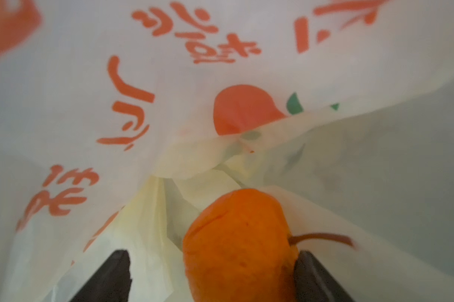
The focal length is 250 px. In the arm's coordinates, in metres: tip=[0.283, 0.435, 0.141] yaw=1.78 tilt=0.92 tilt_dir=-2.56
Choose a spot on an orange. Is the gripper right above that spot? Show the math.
Orange: pixel (238, 265)
Going straight down, the gripper lands at: (217, 263)
Error right in the picture ≈ 0.008 m
Error up in the picture ≈ 0.000 m
Picture right, in the arm's axes = (cos(yaw), sin(yaw)) = (cos(1.78), sin(1.78)) = (-0.208, 0.978)
Picture up, in the arm's axes = (-sin(yaw), cos(yaw)) = (-0.978, -0.208)
Move = error right × picture right + error up × picture up = 0.008 × (-0.208, 0.978) + 0.000 × (-0.978, -0.208) = (-0.002, 0.008) m
New position = tip + move = (0.283, 0.435) + (-0.002, 0.008) = (0.281, 0.443) m
Distance to move = √((-0.002)² + 0.008²) = 0.008 m
Lined up (within 0.02 m)? 0.008 < 0.02, so yes
